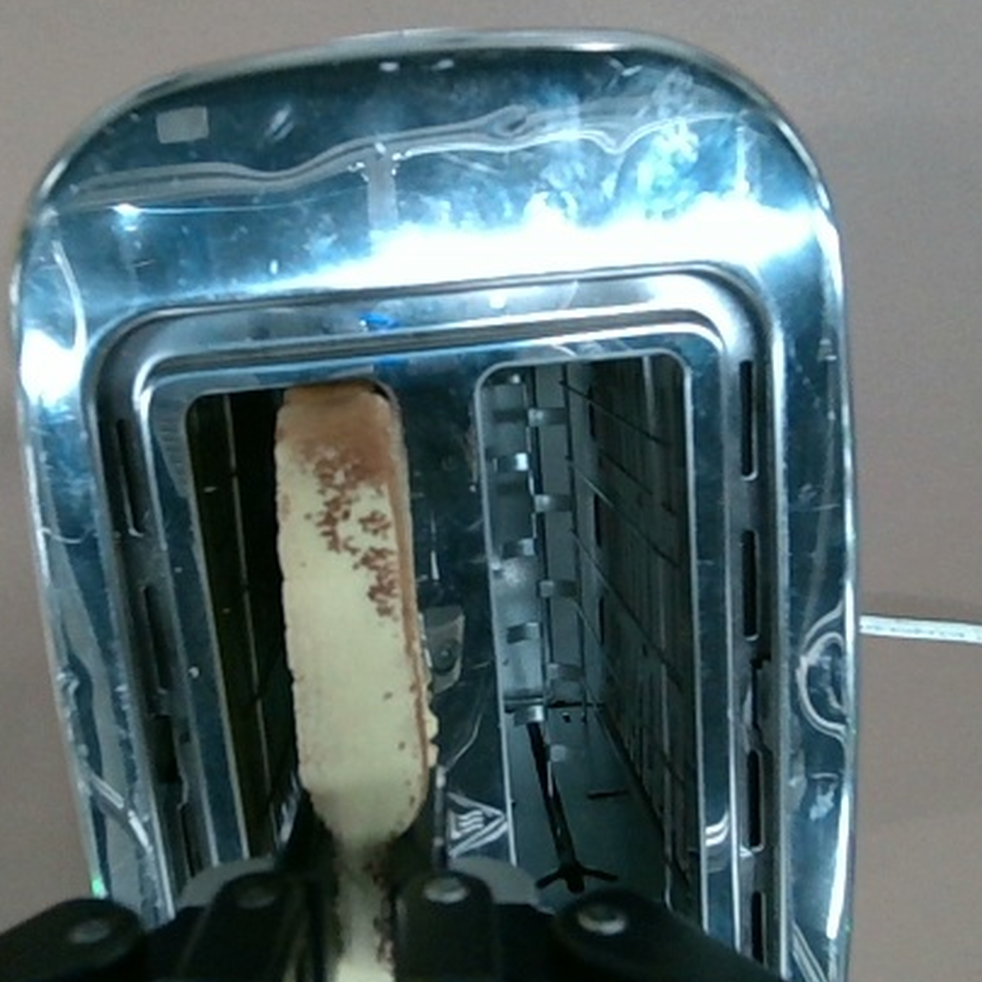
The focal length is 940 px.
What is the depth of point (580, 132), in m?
0.155
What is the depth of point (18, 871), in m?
0.380
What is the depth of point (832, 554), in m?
0.173
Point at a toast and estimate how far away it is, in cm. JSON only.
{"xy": [352, 595], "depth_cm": 13.7}
